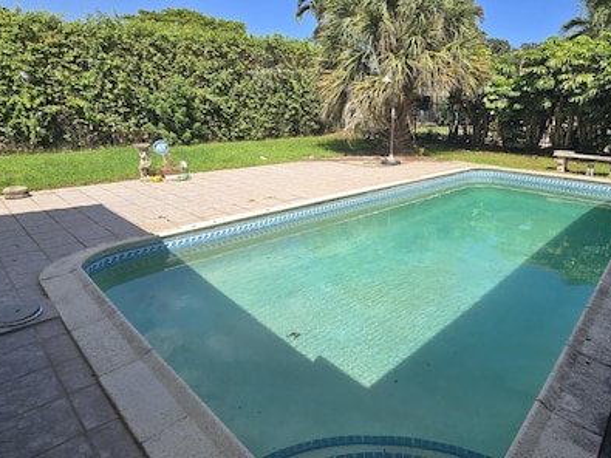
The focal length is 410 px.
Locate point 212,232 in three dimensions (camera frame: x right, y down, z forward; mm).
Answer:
(-1293, 56, 6087)

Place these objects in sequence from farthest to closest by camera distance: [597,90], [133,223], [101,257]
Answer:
1. [597,90]
2. [133,223]
3. [101,257]

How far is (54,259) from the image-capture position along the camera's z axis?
15.7ft

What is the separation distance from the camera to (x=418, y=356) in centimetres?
347

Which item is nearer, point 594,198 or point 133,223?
point 133,223

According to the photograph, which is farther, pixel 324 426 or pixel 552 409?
pixel 324 426

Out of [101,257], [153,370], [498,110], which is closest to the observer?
[153,370]

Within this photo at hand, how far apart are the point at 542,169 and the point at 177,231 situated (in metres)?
9.15

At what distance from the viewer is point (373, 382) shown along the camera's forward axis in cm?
318

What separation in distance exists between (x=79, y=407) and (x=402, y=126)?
12253 mm

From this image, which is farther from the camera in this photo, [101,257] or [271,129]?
[271,129]

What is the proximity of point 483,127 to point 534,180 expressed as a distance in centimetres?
553

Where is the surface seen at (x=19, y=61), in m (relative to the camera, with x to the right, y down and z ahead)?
(-6.75, -4.01, 10.66)

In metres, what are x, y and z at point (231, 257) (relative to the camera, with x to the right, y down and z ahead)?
(-0.97, 0.39, 5.71)

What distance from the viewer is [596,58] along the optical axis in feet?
33.1

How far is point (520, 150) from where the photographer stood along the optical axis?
13213 millimetres

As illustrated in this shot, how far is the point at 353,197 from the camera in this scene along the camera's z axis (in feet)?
25.9

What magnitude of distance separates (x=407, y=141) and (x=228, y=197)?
809cm

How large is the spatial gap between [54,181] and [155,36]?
628 centimetres

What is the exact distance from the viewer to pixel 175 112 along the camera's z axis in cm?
1291

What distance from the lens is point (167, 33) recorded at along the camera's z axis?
13.0 m

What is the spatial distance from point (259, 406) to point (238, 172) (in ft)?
25.0

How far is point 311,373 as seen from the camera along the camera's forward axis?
131 inches
